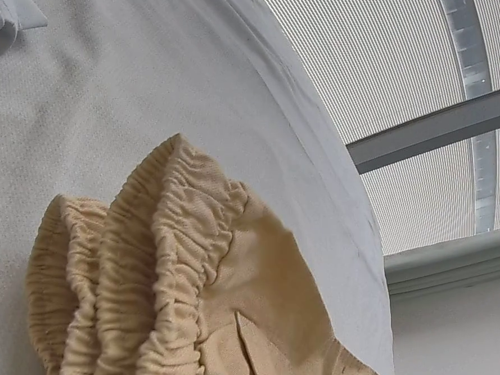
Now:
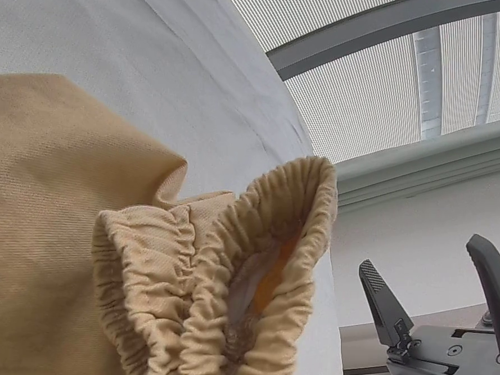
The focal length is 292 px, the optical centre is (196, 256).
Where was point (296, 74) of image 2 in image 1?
[368, 169]
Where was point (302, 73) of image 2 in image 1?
[373, 169]
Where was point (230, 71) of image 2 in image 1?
[334, 184]
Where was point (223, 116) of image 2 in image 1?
[336, 233]
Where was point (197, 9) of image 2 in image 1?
[310, 126]
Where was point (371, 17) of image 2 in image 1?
[439, 118]
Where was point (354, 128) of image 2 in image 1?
[416, 220]
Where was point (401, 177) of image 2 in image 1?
[457, 268]
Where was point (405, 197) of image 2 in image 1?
[459, 286]
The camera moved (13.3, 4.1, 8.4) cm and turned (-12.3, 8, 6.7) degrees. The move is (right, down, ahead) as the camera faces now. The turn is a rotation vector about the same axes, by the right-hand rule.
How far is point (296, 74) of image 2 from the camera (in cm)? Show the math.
Match in image 1: (368, 169)
Lens distortion: too large to triangulate
Estimated depth ≈ 108.3 cm
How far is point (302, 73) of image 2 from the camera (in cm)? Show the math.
Match in image 1: (373, 169)
Lens distortion: too large to triangulate
Estimated depth ≈ 110.3 cm
